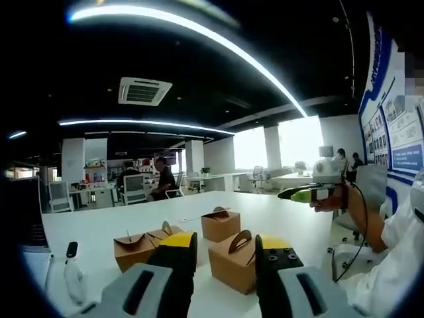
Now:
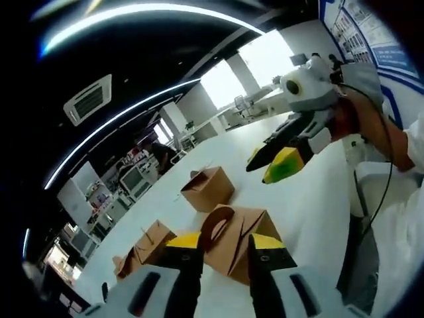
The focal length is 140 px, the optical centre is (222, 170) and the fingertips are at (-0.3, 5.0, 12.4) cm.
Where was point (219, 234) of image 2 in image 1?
[237, 248]
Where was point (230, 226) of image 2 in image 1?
[246, 245]
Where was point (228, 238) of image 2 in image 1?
[243, 254]
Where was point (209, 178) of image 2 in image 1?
[229, 217]
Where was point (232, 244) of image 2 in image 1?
[244, 259]
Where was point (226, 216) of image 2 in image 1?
[247, 238]
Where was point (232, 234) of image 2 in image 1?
[247, 251]
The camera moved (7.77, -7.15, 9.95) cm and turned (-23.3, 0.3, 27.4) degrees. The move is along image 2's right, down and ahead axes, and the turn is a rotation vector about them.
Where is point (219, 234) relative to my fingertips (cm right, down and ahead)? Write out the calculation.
Same point in image 1: (237, 248)
Lens distortion: large, but it has little effect on this depth
Without the rotation = (237, 248) rotated by (23.3, -0.3, -27.4) degrees = (253, 173)
Parallax in y = 173 - 234 = -61 px
Pixels from centre = 173 - 170 = 3 px
Depth = (focal length · move down - pixels from centre · move ahead) / parallax = (140 · (-7.15) - 3 · 9.95) / (-61) = (-1001 - 29.85) / (-61) = -1030.85 / (-61) = 16.9 cm
Right of the camera ≈ -0.4 cm
Down from the camera ≈ 8.2 cm
From the fingertips = (right, down, depth) - fingertips = (-0.4, 8.2, 16.9) - (-0.3, 5.0, 12.4) = (-0.1, 3.2, 4.5) cm
If I closed now, would that point be between the fingertips? no
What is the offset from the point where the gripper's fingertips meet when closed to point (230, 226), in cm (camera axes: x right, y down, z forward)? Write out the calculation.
Same point in image 1: (246, 245)
Lens distortion: large, but it has little effect on this depth
Without the rotation = (246, 245) rotated by (23.3, -0.3, -27.4) degrees = (259, 167)
Parallax in y = 167 - 226 = -59 px
Pixels from centre = 167 - 170 = -3 px
Depth = (focal length · move down - pixels from centre · move ahead) / parallax = (140 · (-7.15) - (-3) · 9.95) / (-59) = (-1001 - (-29.85)) / (-59) = -971.15 / (-59) = 16.5 cm
Right of the camera ≈ 1.0 cm
Down from the camera ≈ 7.0 cm
From the fingertips = (right, down, depth) - fingertips = (1.0, 7.0, 16.5) - (-0.3, 5.0, 12.4) = (1.3, 2.0, 4.1) cm
If I closed now, would that point be between the fingertips? no
